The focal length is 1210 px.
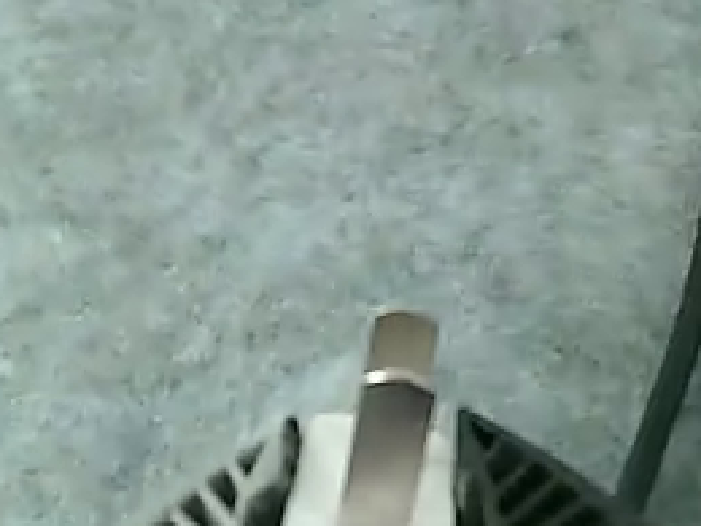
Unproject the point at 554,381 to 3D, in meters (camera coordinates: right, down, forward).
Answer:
(0.037, 0.021, 0.218)

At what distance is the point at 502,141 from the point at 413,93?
2.2cm

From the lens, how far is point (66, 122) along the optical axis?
26.9cm

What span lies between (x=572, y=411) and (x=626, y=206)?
0.133ft

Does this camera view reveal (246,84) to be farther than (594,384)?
Yes

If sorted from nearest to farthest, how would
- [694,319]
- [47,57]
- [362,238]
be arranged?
[694,319], [362,238], [47,57]

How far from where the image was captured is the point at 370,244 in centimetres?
23.8

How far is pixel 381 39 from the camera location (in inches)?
9.98

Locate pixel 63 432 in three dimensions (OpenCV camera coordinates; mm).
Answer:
(-55, 33, 243)

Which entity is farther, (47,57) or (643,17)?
(47,57)

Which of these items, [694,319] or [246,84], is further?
[246,84]

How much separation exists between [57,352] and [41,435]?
0.055ft

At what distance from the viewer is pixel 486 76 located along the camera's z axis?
243mm

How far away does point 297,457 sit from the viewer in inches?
4.71

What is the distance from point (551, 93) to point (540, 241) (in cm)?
3.2

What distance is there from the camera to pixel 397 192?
24.0cm

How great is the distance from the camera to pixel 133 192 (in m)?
0.258

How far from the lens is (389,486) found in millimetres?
111

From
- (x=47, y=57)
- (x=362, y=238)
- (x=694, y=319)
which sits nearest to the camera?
(x=694, y=319)

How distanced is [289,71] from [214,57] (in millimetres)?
18

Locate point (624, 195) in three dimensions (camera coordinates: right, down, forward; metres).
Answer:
(0.052, -0.013, 0.226)

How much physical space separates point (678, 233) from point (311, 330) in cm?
7.2

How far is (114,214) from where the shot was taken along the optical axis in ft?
0.844
